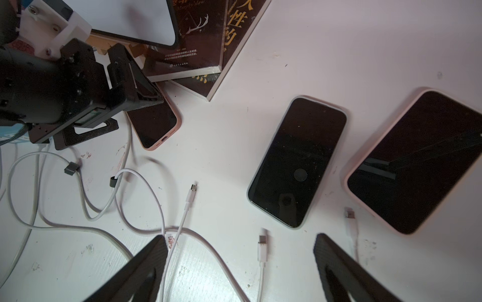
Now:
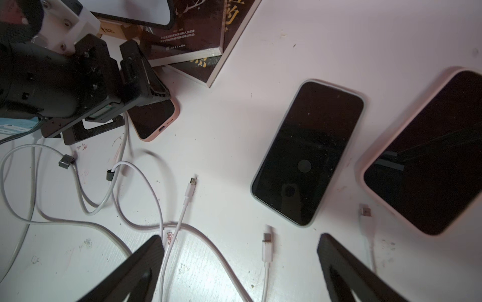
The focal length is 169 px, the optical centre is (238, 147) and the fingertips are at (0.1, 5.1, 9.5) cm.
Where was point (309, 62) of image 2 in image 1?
[298, 79]
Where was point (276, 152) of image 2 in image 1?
[270, 160]
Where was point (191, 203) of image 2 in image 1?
[191, 209]
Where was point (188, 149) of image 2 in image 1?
[189, 157]
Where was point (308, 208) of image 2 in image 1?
[299, 212]
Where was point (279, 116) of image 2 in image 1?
[273, 127]
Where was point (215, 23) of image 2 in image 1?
[215, 44]
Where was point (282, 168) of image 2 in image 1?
[276, 175]
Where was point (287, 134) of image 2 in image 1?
[280, 144]
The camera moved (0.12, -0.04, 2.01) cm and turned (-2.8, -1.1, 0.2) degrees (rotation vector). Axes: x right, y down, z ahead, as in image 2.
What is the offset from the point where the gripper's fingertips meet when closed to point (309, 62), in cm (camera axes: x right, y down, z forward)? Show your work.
Match in image 1: (298, 79)
Lens distortion: small
Corrected for the turn = (298, 79) rotated by (2.8, 1.1, -0.2) degrees = (303, 68)
Shift in x = 303 − 309 = -6 px, too small to triangulate
Depth ≈ 22.4 cm
Right of the camera ≈ 9.5 cm
Down from the camera ≈ -10.5 cm
From the fingertips = (right, down, depth) − fingertips = (9.5, -10.5, 22.4) − (0.1, 5.1, 9.5) = (9.4, -15.6, 12.9) cm
Between the fingers? no
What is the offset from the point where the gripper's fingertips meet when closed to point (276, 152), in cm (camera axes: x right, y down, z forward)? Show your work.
Match in image 1: (270, 160)
Lens distortion: small
Corrected for the turn = (270, 160) rotated by (2.8, 1.1, -0.2) degrees = (273, 152)
Shift in x = 273 − 276 = -3 px, too small to triangulate
Depth ≈ 20.1 cm
Right of the camera = (x − centre x) × depth / focal length = (276 − 238) × 20.1 / 169 = 4.5 cm
Down from the camera = (y − centre y) × depth / focal length = (152 − 147) × 20.1 / 169 = 0.6 cm
From the fingertips = (right, down, depth) − fingertips = (4.5, 0.6, 20.1) − (0.1, 5.1, 9.5) = (4.4, -4.5, 10.6) cm
Between the fingers? no
